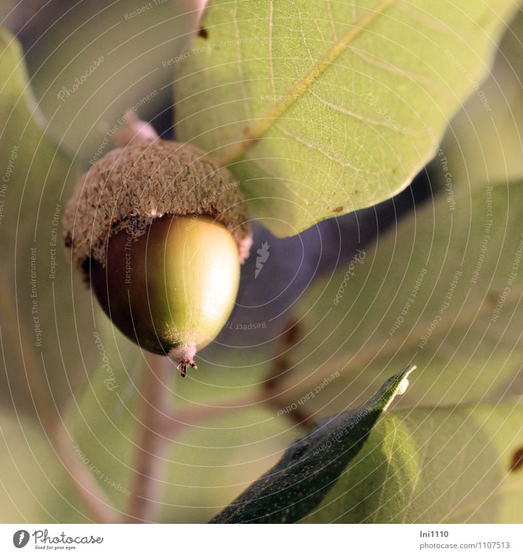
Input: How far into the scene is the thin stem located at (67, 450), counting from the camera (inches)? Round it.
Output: 3
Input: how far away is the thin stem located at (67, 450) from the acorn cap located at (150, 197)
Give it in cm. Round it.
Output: 3
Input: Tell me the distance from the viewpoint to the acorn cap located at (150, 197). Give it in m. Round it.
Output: 0.07
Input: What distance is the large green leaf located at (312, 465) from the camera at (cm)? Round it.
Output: 7
